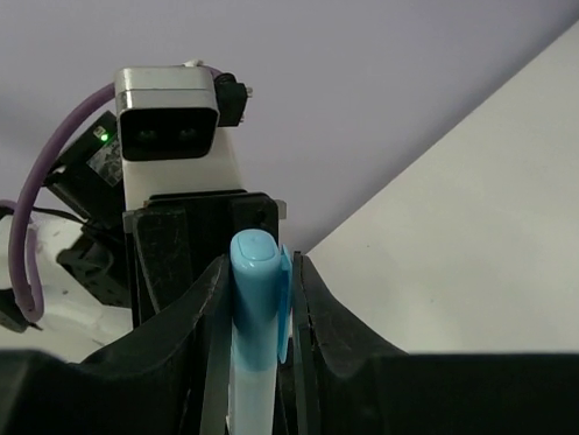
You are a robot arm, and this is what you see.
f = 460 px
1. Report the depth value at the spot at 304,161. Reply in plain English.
Along the camera's viewing axis, the spot at 304,161 is 721 millimeters out.
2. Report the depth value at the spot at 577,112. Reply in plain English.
Along the camera's viewing axis, the spot at 577,112 is 488 millimeters out.
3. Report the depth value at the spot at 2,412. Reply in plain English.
Along the camera's viewing axis, the spot at 2,412 is 33 millimeters out.
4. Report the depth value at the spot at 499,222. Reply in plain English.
Along the camera's viewing axis, the spot at 499,222 is 465 millimeters out.
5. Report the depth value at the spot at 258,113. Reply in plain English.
Along the camera's viewing axis, the spot at 258,113 is 679 millimeters out.
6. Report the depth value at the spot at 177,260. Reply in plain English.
Along the camera's viewing axis, the spot at 177,260 is 197 millimeters out.
